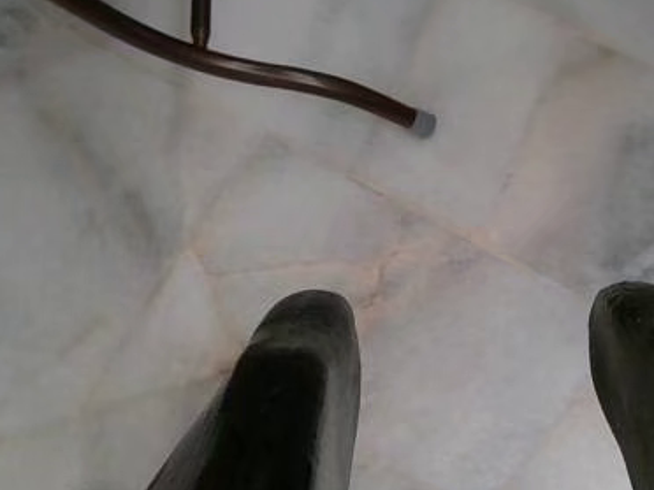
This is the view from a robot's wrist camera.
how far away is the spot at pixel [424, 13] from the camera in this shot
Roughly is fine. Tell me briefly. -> Depth: 79 centimetres.
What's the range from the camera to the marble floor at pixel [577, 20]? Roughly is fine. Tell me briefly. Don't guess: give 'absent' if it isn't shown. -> I'd say 75 centimetres.
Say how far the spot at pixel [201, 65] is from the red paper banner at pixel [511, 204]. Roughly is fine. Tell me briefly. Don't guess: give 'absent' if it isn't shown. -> absent
